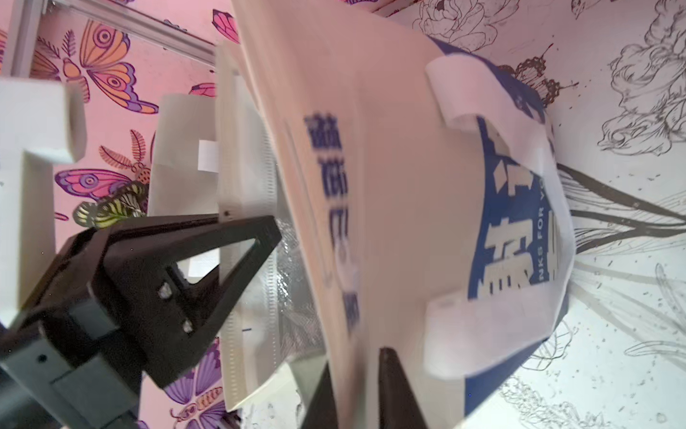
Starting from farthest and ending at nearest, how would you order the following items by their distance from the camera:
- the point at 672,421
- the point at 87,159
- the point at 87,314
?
the point at 87,159, the point at 672,421, the point at 87,314

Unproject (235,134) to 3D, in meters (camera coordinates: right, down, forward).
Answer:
(-0.059, -0.042, 0.180)

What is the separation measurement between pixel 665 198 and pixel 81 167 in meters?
0.777

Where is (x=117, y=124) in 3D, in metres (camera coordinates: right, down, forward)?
(-0.409, -0.156, 0.605)

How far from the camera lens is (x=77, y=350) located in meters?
0.124

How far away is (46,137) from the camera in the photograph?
135mm

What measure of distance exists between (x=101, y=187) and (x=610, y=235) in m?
0.735

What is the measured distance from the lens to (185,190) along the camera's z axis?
306 millimetres

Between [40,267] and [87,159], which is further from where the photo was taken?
[87,159]

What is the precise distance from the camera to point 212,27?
61.6 cm

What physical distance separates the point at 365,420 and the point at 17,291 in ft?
0.489

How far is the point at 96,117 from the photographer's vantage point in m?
0.583

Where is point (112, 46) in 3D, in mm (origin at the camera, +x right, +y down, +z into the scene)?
(-417, -286, 589)

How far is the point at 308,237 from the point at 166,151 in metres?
0.280

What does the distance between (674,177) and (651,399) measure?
16.1 cm

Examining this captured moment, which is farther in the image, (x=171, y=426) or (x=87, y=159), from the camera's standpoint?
(x=171, y=426)

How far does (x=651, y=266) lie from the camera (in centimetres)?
24.8

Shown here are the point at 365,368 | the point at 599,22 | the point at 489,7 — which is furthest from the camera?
the point at 489,7

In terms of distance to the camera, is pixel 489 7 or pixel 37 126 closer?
pixel 37 126

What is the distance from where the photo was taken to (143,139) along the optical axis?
0.634m

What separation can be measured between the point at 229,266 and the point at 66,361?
77 mm

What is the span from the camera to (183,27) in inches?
24.62

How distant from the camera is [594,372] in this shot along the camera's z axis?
0.275 meters
